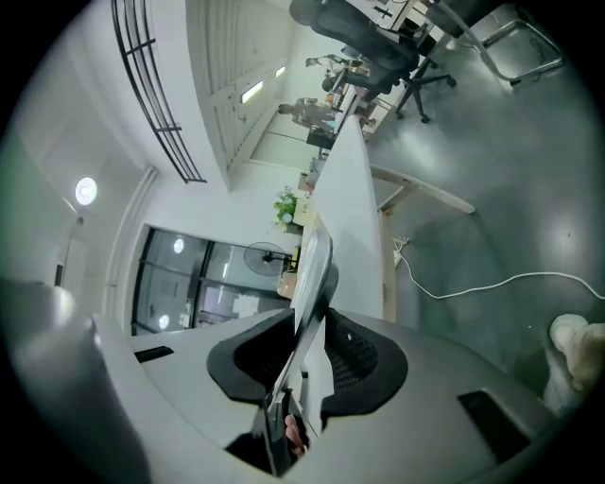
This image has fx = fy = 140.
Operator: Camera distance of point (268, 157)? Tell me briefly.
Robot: Roughly 373 cm.
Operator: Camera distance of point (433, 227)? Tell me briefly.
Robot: Roughly 70 cm.
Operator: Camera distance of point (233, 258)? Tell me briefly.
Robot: Roughly 292 cm.
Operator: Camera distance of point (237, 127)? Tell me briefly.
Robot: Roughly 275 cm.
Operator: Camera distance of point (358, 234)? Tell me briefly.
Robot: Roughly 21 cm.
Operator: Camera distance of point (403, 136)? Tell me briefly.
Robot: Roughly 102 cm.
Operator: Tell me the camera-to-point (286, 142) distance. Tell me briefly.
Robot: Somewhere near 408 cm.
